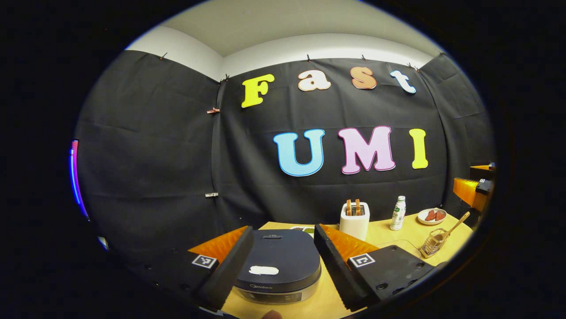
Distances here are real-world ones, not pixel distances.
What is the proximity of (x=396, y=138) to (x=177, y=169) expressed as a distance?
1381mm

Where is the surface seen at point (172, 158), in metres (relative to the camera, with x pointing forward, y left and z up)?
(0.671, 0.674, 0.019)

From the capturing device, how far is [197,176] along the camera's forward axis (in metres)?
0.844

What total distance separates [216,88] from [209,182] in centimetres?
96.0

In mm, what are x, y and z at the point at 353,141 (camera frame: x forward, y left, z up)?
(766, -427, 136)

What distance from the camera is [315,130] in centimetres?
84.5

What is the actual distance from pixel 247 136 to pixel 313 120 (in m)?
0.470

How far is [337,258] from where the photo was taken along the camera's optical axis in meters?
0.064

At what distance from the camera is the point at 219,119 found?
1.056 metres

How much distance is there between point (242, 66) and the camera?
106.1 cm

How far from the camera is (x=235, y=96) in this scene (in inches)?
40.99

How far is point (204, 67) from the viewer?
0.932 m

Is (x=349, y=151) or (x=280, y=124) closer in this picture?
(x=349, y=151)

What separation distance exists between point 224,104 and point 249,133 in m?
0.442

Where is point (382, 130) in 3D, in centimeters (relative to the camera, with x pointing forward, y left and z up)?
(70.4, -62.0, 21.7)

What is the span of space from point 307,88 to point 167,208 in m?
1.266

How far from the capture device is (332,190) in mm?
782

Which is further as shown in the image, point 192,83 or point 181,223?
point 192,83

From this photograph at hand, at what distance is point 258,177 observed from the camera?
35.16 inches

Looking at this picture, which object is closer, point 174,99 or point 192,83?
point 174,99

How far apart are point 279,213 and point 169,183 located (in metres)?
0.726
